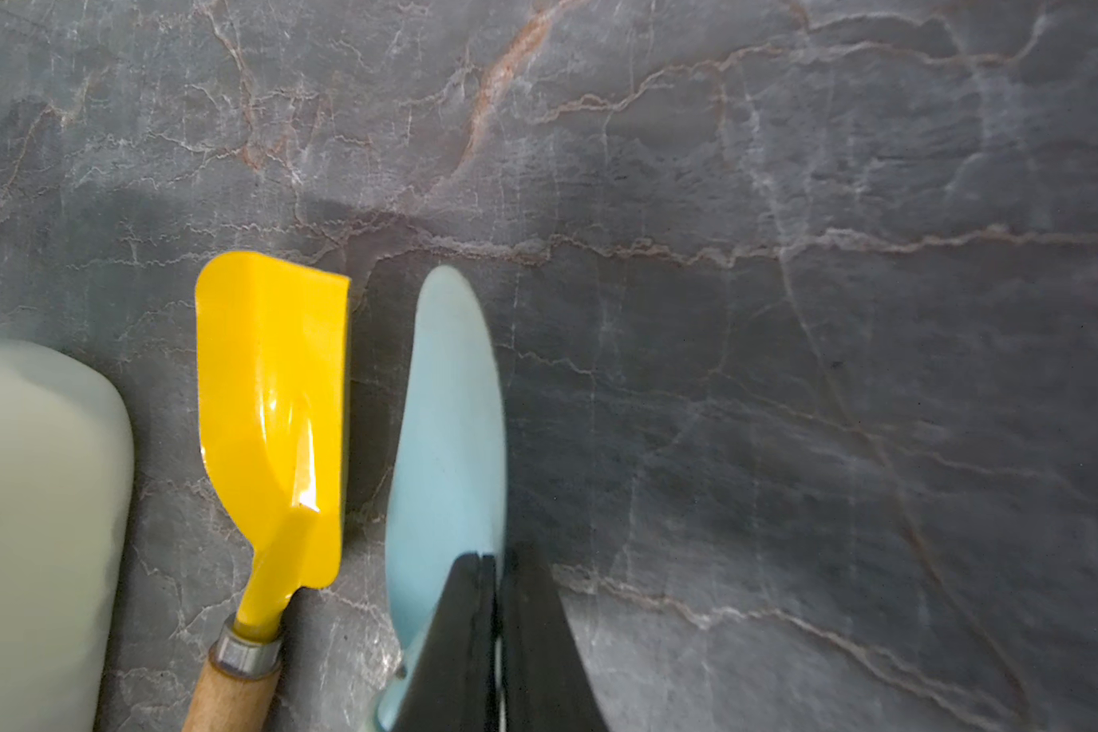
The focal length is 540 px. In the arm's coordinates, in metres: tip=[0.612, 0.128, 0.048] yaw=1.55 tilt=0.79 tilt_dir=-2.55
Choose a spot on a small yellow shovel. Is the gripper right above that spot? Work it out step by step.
Small yellow shovel: pixel (272, 308)
Spot straight below the gripper: (572, 546)
Offset right in the picture ≈ -0.086 m
Offset up in the picture ≈ 0.054 m
Picture right, in the arm's axes = (cos(yaw), sin(yaw)) = (cos(1.55), sin(1.55)) = (0.021, 1.000)
Picture up, in the arm's axes = (-sin(yaw), cos(yaw)) = (-1.000, 0.021)
Move = offset right · picture right + offset up · picture up = -0.086 · (0.021, 1.000) + 0.054 · (-1.000, 0.021) = (-0.056, -0.085) m
Goal = tip + move = (0.612, 0.128) + (-0.056, -0.085) = (0.556, 0.043) m
Length of the move = √((-0.056)² + (-0.085)²) = 0.102 m
Lined up (within 0.02 m)? 0.102 ≥ 0.02, so no
